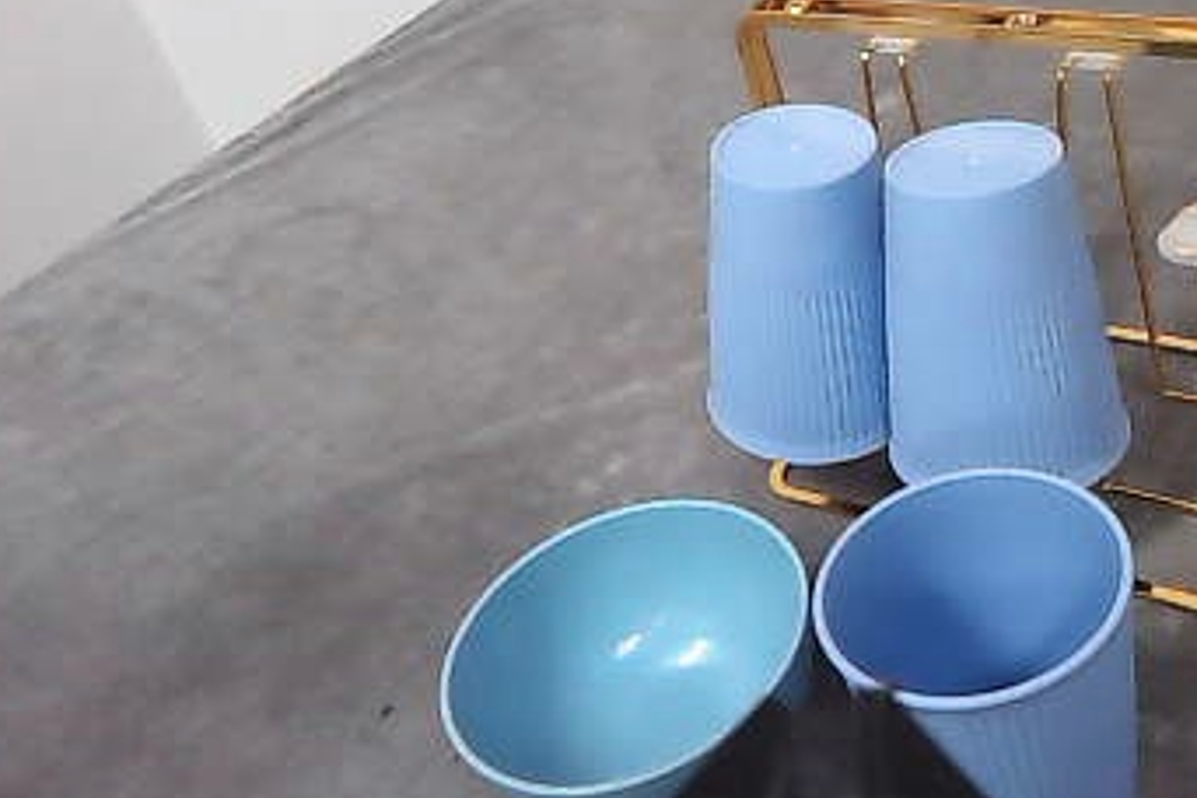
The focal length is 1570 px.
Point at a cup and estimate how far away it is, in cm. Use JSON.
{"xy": [974, 600], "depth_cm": 44.8}
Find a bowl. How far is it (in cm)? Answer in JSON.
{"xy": [631, 638], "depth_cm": 53.8}
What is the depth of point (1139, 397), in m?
0.602
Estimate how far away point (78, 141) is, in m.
1.626
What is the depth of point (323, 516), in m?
0.678
